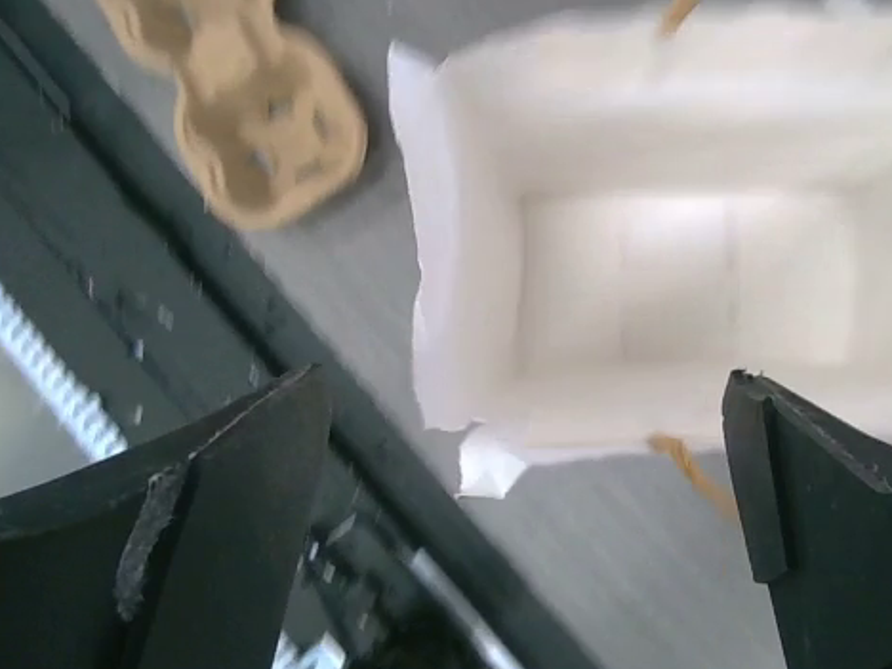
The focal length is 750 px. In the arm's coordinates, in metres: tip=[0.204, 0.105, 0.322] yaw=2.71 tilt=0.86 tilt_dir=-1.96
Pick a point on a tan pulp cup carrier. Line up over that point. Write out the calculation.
Tan pulp cup carrier: pixel (269, 124)
Spot straight below the gripper: (564, 322)
Gap right in the image ≈ -0.192 m
Gap up in the image ≈ 0.126 m
Image right, in the arm's axes = (cos(yaw), sin(yaw)) = (cos(2.71), sin(2.71)) = (-0.908, 0.418)
Image up, in the arm's axes = (-sin(yaw), cos(yaw)) = (-0.418, -0.908)
Move = gap right * image right + gap up * image up = -0.192 * (-0.908, 0.418) + 0.126 * (-0.418, -0.908) = (0.122, -0.195) m
Goal = tip + move = (0.204, 0.105) + (0.122, -0.195) = (0.326, -0.090) m
Length of the move = sqrt(0.122^2 + (-0.195)^2) = 0.230 m
Lined up to begin with (within 0.02 m)? 0.230 >= 0.02, so no
